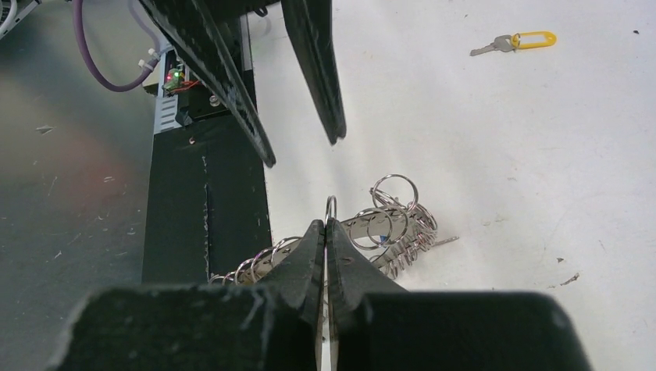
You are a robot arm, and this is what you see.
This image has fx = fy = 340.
Looking at this photo, what's the depth of the point at (433, 257)?

28.2 cm

How far would I have to move to get from the point at (167, 151) to the point at (617, 203) in a straight line?

44.0 cm

please estimate depth for the point at (566, 158)

30.7 cm

What's the z-distance of the point at (342, 209) from the camera?

31.4 cm

